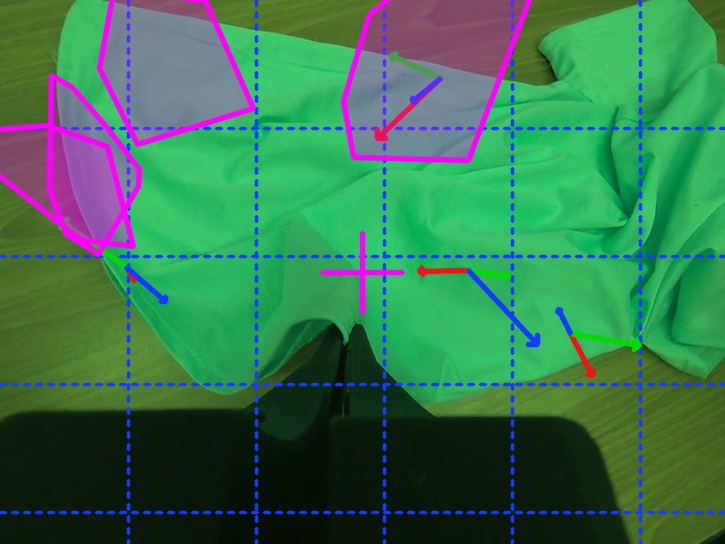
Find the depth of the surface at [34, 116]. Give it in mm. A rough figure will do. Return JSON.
{"estimate_mm": 283}

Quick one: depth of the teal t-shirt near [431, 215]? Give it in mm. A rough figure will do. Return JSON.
{"estimate_mm": 310}

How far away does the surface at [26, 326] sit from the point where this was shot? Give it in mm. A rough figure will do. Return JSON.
{"estimate_mm": 268}

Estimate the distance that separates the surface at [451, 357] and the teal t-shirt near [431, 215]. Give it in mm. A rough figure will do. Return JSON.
{"estimate_mm": 100}

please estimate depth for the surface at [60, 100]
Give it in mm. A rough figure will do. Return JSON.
{"estimate_mm": 276}

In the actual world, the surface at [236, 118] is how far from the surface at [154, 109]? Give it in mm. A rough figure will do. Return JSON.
{"estimate_mm": 53}

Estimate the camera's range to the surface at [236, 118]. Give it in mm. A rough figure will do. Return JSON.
{"estimate_mm": 301}

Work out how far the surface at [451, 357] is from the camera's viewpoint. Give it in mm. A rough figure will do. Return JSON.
{"estimate_mm": 310}

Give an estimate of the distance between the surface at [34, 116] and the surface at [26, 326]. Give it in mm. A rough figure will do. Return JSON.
{"estimate_mm": 135}

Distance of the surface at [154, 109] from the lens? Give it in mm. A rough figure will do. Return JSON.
{"estimate_mm": 292}

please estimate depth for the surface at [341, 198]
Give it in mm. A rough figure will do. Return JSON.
{"estimate_mm": 307}

